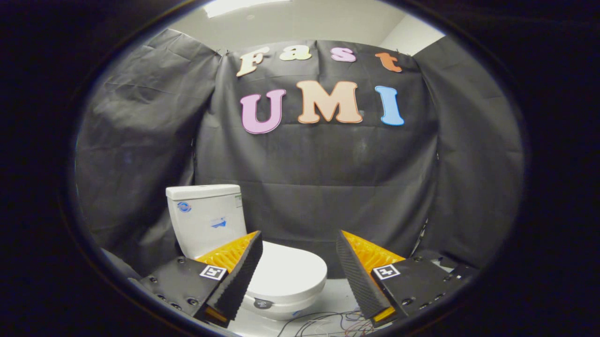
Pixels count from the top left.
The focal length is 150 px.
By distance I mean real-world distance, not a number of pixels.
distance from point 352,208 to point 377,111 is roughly 64 centimetres
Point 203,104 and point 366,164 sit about 121 centimetres from each other.
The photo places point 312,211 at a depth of 81 centimetres.
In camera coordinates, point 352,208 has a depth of 79 centimetres.
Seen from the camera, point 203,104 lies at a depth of 84 centimetres.
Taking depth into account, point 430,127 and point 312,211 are 99 centimetres apart.
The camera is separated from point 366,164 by 77 centimetres.
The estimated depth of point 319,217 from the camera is 80 centimetres.
